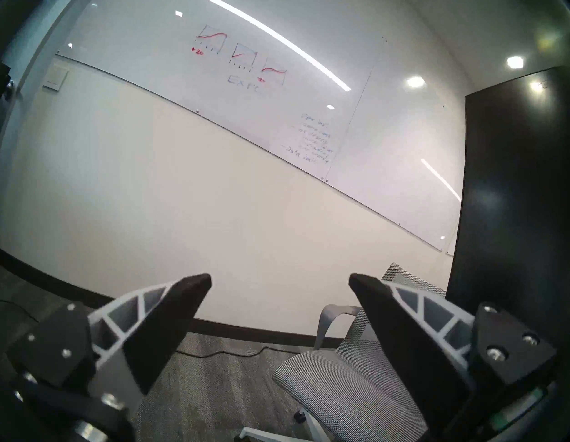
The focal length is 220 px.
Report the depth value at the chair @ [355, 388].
~710 mm
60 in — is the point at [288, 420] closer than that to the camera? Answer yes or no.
Yes
